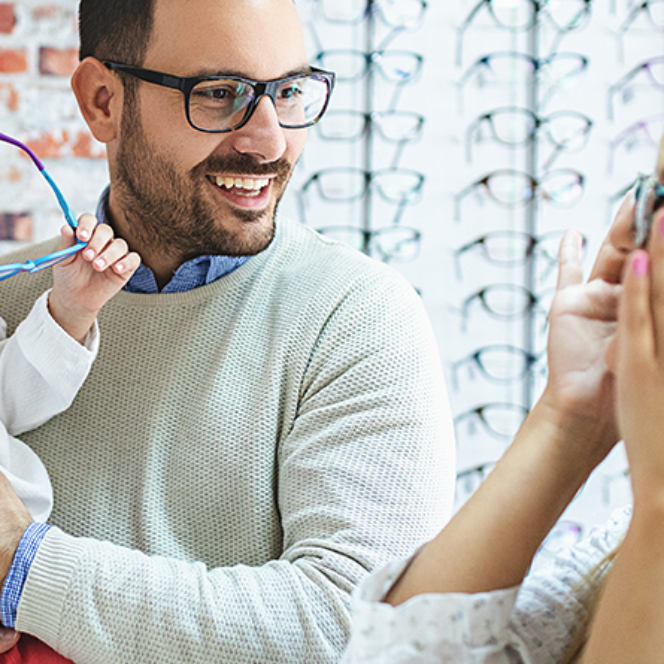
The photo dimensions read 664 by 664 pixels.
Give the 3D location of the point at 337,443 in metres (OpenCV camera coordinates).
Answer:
(0.01, 0.16, 1.25)

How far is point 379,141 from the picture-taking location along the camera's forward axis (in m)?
2.78

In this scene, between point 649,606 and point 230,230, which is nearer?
point 649,606

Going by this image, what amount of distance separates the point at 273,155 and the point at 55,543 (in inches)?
27.8

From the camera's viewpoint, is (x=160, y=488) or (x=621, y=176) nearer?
(x=160, y=488)

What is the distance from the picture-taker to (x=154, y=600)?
111cm

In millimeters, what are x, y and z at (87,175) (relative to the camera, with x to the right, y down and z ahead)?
(-736, -471, 2543)

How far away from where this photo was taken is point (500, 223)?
2.86m

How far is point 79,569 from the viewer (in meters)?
1.12

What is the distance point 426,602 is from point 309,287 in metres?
0.67

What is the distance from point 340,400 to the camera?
50.9 inches

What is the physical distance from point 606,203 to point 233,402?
6.41 feet

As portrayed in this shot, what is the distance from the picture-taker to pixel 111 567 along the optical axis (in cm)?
113

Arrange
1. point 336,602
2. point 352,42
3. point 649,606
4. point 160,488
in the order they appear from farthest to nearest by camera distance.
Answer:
point 352,42, point 160,488, point 336,602, point 649,606

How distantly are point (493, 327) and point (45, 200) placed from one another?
1476 millimetres

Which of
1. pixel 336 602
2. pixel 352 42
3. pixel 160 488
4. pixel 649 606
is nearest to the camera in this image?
pixel 649 606

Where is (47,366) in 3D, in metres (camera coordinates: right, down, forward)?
(-0.44, 0.05, 1.31)

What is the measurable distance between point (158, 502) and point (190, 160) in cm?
57

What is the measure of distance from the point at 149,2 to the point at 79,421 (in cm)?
73

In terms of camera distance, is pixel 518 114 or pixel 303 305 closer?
pixel 303 305

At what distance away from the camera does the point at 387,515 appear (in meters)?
1.19

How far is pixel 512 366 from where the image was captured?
286 centimetres

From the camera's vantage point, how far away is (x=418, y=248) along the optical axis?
2823 millimetres
